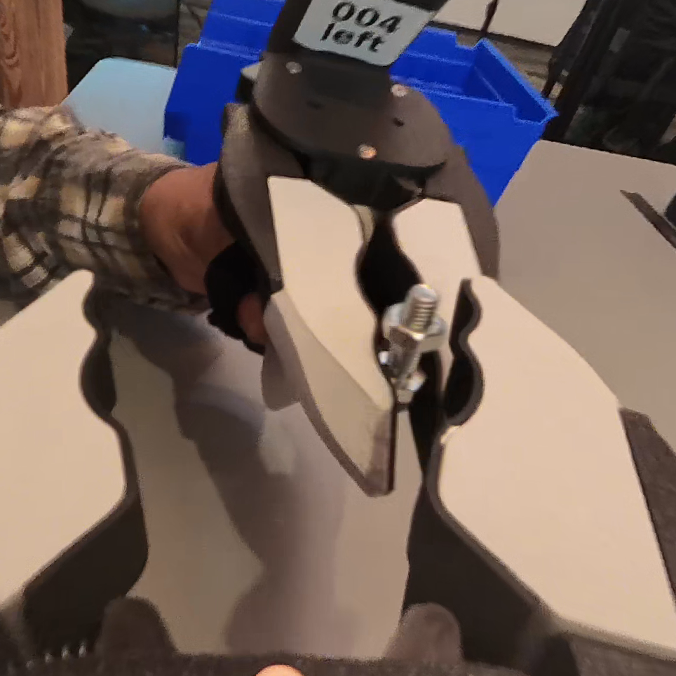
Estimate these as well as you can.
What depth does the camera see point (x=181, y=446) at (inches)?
10.2 in.
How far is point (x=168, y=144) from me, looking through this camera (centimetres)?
47.9 cm.
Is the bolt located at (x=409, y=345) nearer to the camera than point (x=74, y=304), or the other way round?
Point (x=74, y=304).
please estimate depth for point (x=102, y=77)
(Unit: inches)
22.1 in.
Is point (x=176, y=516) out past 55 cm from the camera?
No.
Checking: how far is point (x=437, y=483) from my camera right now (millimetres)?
77 mm.
